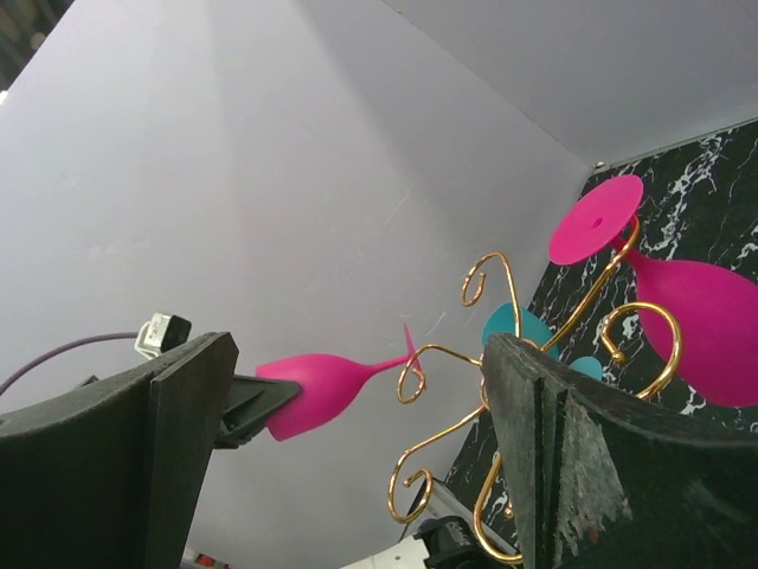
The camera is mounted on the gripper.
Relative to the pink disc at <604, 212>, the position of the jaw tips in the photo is lower.
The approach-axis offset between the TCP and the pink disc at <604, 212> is 0.149 m.
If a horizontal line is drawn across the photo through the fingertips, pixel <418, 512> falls below it.
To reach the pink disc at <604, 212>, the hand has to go right.
